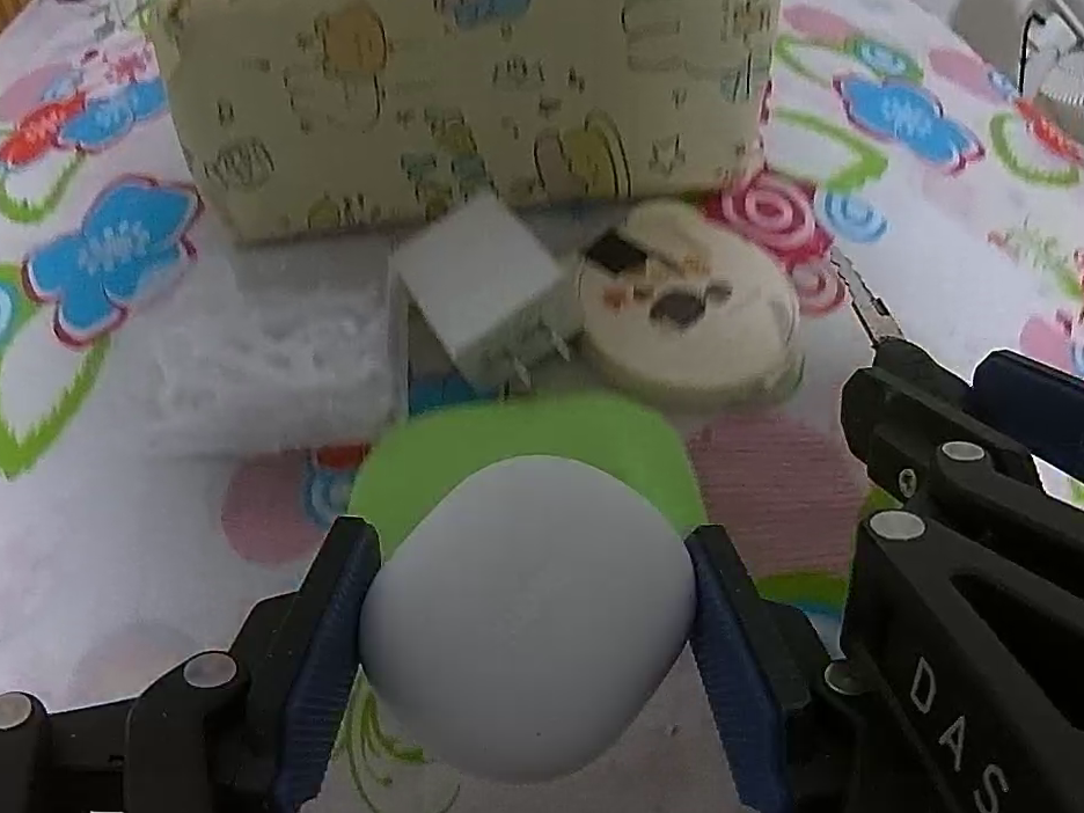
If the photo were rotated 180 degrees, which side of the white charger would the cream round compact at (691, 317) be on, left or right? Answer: left
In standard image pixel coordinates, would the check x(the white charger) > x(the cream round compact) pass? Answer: no
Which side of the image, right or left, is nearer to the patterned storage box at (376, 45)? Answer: left
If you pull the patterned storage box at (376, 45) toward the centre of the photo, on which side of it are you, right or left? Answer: right
